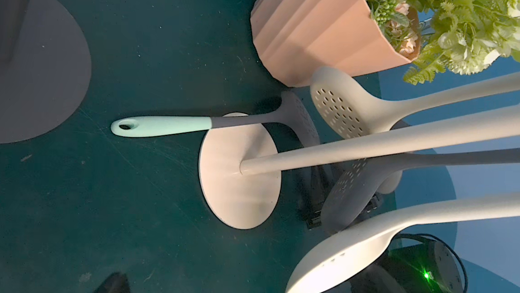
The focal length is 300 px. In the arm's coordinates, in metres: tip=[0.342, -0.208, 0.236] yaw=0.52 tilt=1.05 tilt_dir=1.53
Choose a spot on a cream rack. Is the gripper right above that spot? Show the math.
Cream rack: at (236, 189)
Spot straight below the gripper: (59, 245)
Gap right in the image: about 0.183 m
Gap up in the image: about 0.052 m
Image right, in the arm's axes = (cos(yaw), sin(yaw)) = (cos(0.52), sin(0.52)) = (0.868, 0.497)
Image up, in the arm's axes = (-sin(yaw), cos(yaw)) = (-0.497, 0.868)
Move = gap right * image right + gap up * image up = 0.183 * (0.868, 0.497) + 0.052 * (-0.497, 0.868) = (0.133, 0.136) m
Goal = tip + move = (0.342, -0.208) + (0.133, 0.136) = (0.475, -0.072) m
Length of the move = sqrt(0.133^2 + 0.136^2) = 0.190 m
Lined up (within 0.02 m)? 0.190 >= 0.02, so no
